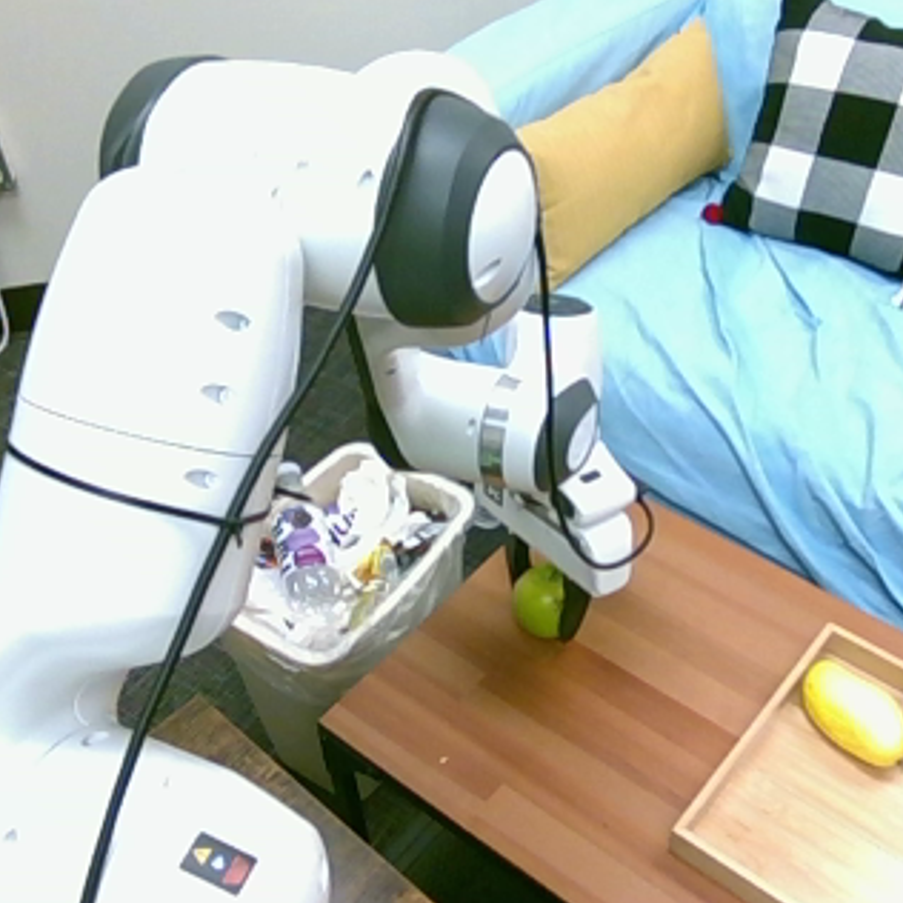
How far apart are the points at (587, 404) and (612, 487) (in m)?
0.12
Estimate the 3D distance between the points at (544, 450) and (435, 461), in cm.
9.3
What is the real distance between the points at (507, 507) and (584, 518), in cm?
14.5
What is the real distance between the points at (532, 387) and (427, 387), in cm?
8.4
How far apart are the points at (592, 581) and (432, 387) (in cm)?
24.2
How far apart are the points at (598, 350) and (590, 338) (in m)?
0.02
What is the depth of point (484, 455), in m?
0.89
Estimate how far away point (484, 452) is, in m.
0.89
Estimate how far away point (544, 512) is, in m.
1.05
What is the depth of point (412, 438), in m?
0.90
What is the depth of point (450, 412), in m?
0.89
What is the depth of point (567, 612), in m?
1.09
